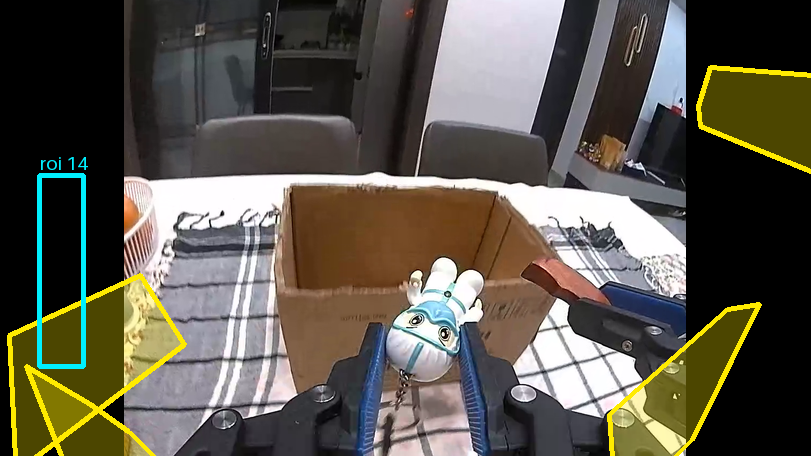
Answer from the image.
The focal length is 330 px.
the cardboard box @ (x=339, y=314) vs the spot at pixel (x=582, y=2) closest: the cardboard box @ (x=339, y=314)
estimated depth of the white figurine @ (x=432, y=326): 109 mm
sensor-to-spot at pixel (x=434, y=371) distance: 108 mm
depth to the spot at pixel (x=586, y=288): 145 mm
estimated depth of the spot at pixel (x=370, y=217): 348 mm
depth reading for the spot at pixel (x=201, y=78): 1227 mm
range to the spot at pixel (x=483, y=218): 382 mm
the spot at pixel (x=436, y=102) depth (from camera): 1459 mm
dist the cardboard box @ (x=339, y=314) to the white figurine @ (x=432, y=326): 122 mm
